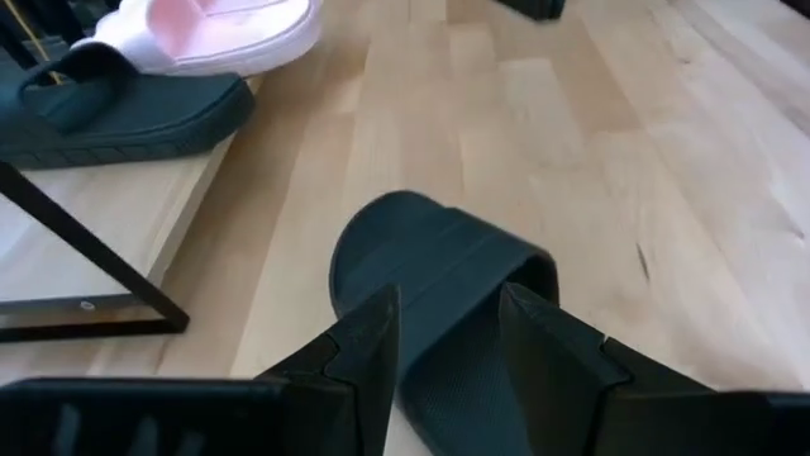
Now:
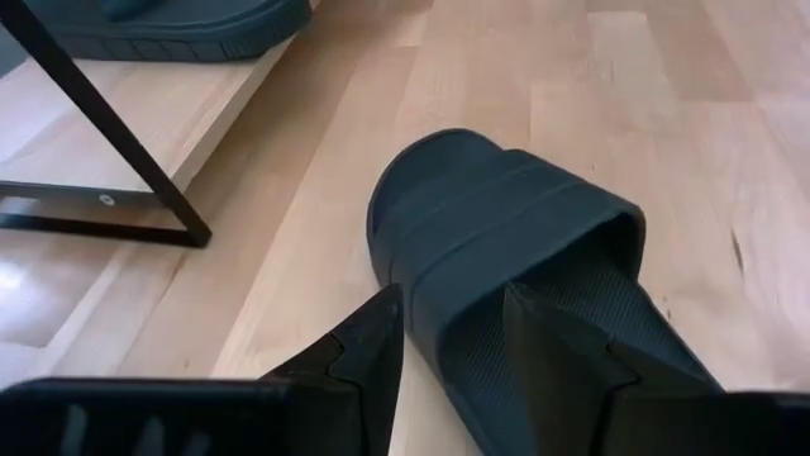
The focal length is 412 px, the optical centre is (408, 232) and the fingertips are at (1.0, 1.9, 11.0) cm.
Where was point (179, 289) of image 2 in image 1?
[166, 372]
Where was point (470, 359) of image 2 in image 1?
[433, 393]
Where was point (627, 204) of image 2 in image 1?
[535, 248]
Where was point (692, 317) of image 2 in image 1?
[614, 327]
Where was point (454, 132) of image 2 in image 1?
[397, 194]
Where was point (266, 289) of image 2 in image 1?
[247, 362]
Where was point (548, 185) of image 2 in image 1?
[476, 238]
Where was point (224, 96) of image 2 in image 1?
[185, 189]
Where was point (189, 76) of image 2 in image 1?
[148, 174]
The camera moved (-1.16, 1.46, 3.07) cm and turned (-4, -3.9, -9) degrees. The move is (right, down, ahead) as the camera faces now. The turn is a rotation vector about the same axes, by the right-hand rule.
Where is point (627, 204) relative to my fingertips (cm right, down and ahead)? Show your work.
Match in image 1: (535, 248)
Lens distortion: small
Without the rotation = (535, 248) rotated by (4, 3.9, 9) degrees = (564, 242)
Shift in x = 564 - 627 = -63 px
Pixels from centre = 564 - 408 = 156 px
Depth = (focal length * move right - pixels from centre * move ahead) / shift = (412 * (-1.16) - 156 * 3.07) / (-63) = (-477.92 - 478.92) / (-63) = -956.84 / (-63) = 15.2 cm
Right of the camera = (x - centre x) * depth / focal length = (627 - 408) * 15.2 / 412 = 8.1 cm
Down from the camera = (y - centre y) * depth / focal length = (204 - 232) * 15.2 / 412 = -1.0 cm
From the fingertips = (right, down, depth) - fingertips = (8.1, -1.0, 15.2) - (1.0, 1.9, 11.0) = (7.1, -2.9, 4.2) cm
Is that point where the fingertips would close? no
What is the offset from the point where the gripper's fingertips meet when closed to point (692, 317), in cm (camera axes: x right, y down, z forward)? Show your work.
Match in image 1: (614, 327)
Lens distortion: small
Without the rotation = (614, 327) rotated by (4, 3.9, 9) degrees = (631, 334)
Shift in x = 631 - 692 = -61 px
Pixels from centre = 631 - 408 = 223 px
Depth = (focal length * move right - pixels from centre * move ahead) / shift = (412 * (-1.16) - 223 * 3.07) / (-61) = (-477.92 - 684.61) / (-61) = -1162.53 / (-61) = 19.1 cm
Right of the camera ≈ 13.4 cm
Down from the camera ≈ 3.9 cm
From the fingertips = (right, down, depth) - fingertips = (13.4, 3.9, 19.1) - (1.0, 1.9, 11.0) = (12.4, 2.0, 8.1) cm
Is that point where the fingertips would close? no
